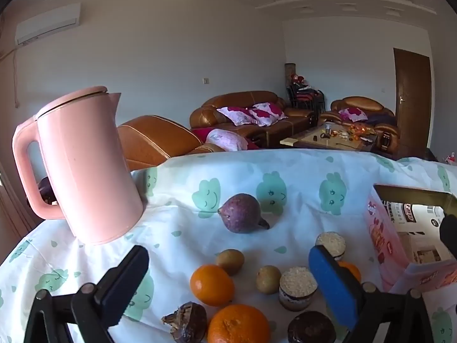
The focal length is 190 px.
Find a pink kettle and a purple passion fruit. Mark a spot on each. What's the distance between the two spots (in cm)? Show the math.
Pink kettle: pixel (85, 172), depth ≈ 19.9 cm
Purple passion fruit: pixel (240, 213), depth ≈ 21.3 cm
Difference in the image plane ≈ 20.3 cm
Depth difference = 21.3 - 19.9 = 1.4 cm
Distance = sqrt(difference in the image plane^2 + depth difference^2) = sqrt(20.3^2 + 1.4^2) = 20.3 cm
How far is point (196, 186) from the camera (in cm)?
29.5
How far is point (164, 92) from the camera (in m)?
2.107
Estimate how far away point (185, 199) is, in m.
0.297
